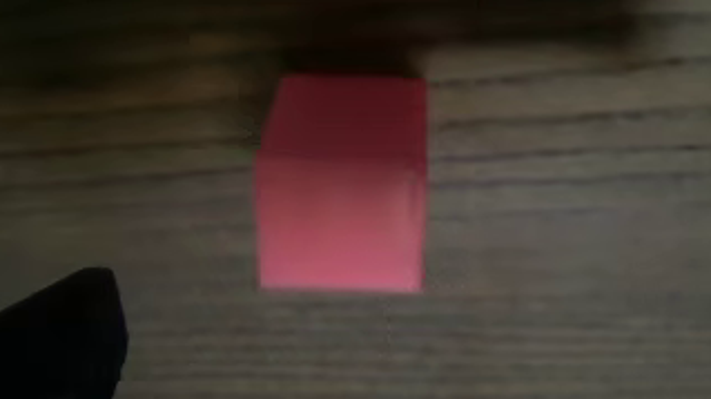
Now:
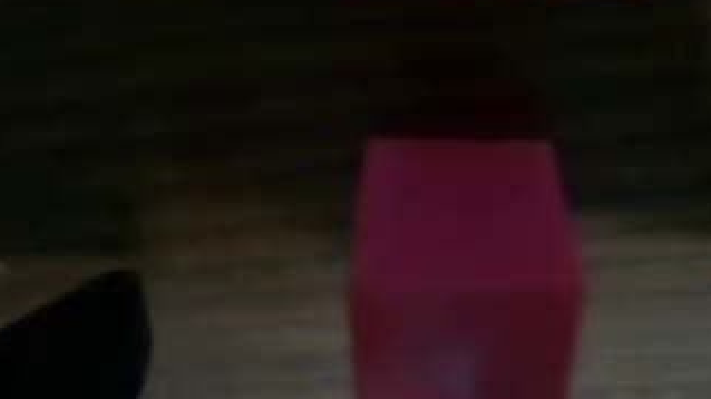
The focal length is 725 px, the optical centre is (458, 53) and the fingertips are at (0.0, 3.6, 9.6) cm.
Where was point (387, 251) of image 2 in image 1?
[285, 144]
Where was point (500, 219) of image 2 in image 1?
[373, 127]
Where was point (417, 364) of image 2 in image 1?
[306, 229]
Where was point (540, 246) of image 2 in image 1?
[400, 144]
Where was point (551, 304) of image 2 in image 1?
[404, 180]
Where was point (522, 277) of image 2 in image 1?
[382, 162]
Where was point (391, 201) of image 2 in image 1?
[293, 114]
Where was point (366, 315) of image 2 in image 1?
[267, 188]
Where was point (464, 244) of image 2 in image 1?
[343, 141]
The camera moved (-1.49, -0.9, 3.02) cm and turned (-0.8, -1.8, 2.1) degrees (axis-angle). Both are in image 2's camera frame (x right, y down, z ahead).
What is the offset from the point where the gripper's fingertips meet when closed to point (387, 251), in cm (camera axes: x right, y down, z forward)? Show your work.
In image 1: (285, 144)
Lens distortion: small
Corrected for the turn = (285, 144) rotated by (0.8, 1.8, -2.1) degrees = (312, 139)
Parallax in y = 139 - 251 = -112 px
Pixels from centre = 139 - 53 = 86 px
Depth = (focal length * move down - pixels from centre * move ahead) / parallax = (725 * (-0.9) - 86 * 3.02) / (-112) = (-652.5 - 259.72) / (-112) = -912.22 / (-112) = 8.1 cm
Right of the camera = (x - centre x) * depth / focal length = (387 - 458) * 8.1 / 725 = -0.8 cm
Down from the camera = (y - centre y) * depth / focal length = (251 - 53) * 8.1 / 725 = 2.2 cm
Offset = (right, down, depth) - fingertips = (-0.8, 2.2, 8.1) - (0.0, 3.6, 9.6) = (-0.8, -1.4, -1.5) cm
Is that point where the fingertips would close? no
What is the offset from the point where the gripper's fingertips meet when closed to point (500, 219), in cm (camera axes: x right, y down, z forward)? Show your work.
In image 1: (373, 127)
Lens distortion: small
Corrected for the turn = (373, 127) rotated by (0.8, 1.8, -2.1) degrees = (399, 119)
Parallax in x = 399 - 500 = -101 px
Pixels from centre = 399 - 458 = -59 px
Depth = (focal length * move right - pixels from centre * move ahead) / parallax = (725 * (-1.49) - (-59) * 3.02) / (-101) = (-1080.25 - (-178.18)) / (-101) = -902.07 / (-101) = 8.9 cm
Right of the camera = (x - centre x) * depth / focal length = (500 - 458) * 8.9 / 725 = 0.5 cm
Down from the camera = (y - centre y) * depth / focal length = (219 - 53) * 8.9 / 725 = 2.0 cm
Offset = (right, down, depth) - fingertips = (0.5, 2.0, 8.9) - (0.0, 3.6, 9.6) = (0.5, -1.6, -0.7) cm
Is that point where the fingertips would close? maybe
